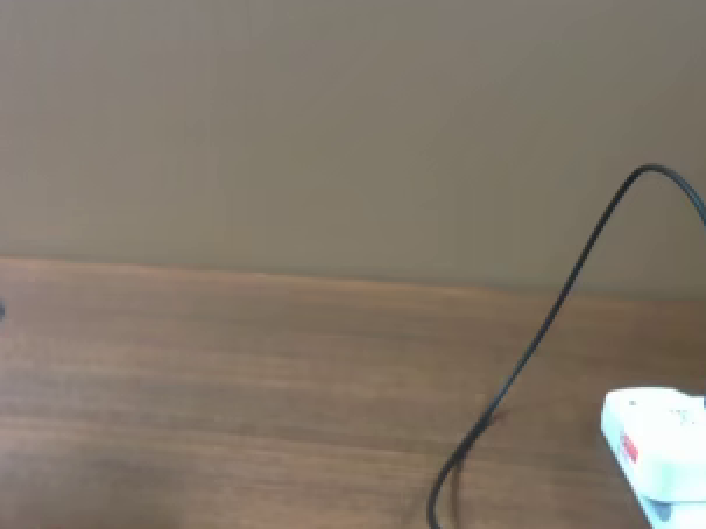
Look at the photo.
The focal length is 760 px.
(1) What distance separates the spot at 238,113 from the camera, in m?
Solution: 0.620
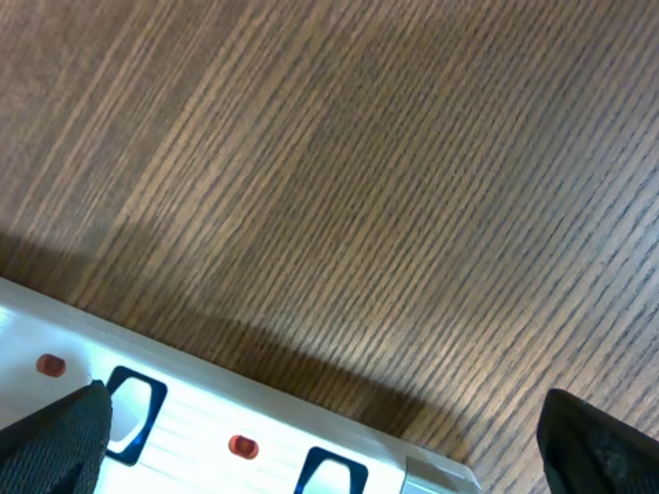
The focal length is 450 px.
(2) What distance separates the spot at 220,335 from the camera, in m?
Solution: 0.132
